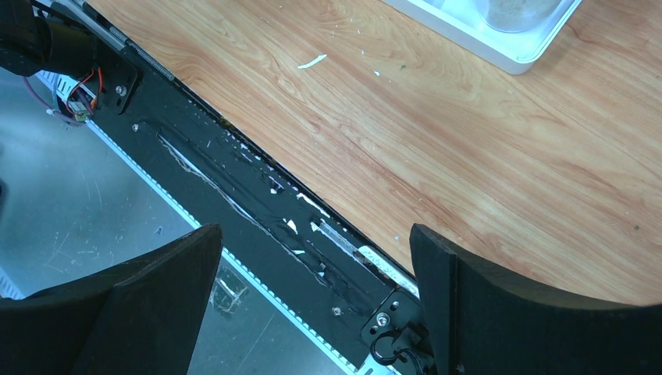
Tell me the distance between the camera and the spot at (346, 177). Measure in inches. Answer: Measured from the camera, the spot at (346, 177) is 13.7 in away.
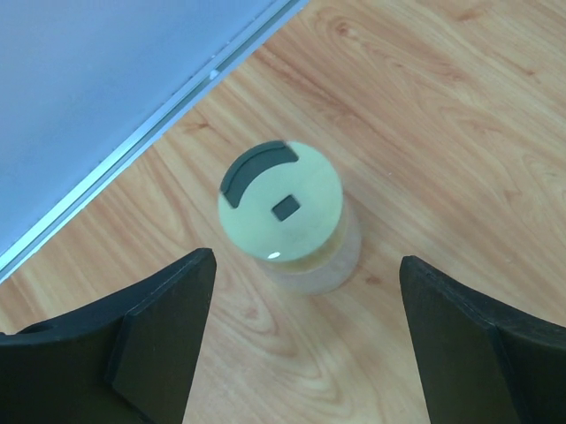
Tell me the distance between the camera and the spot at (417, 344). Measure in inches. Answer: Measured from the camera, the spot at (417, 344) is 4.8 in away.
